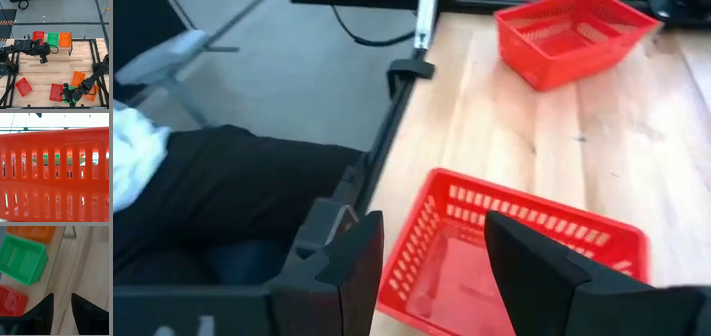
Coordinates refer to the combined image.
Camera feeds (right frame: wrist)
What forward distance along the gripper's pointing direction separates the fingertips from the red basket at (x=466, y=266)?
approximately 107 millimetres
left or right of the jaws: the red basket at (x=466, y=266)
right
